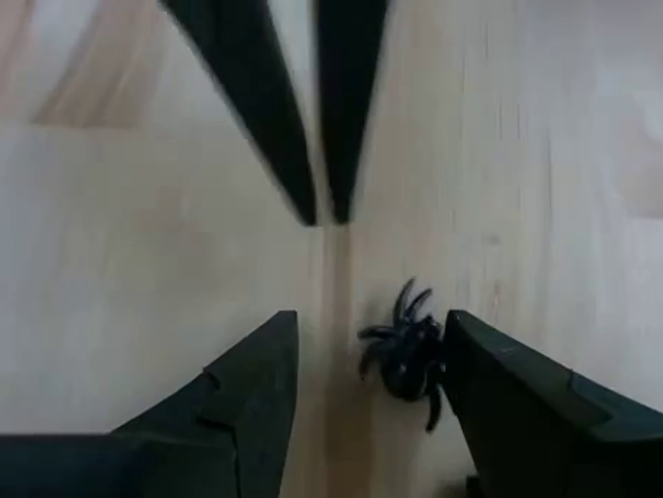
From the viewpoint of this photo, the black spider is 0.11 meters away.
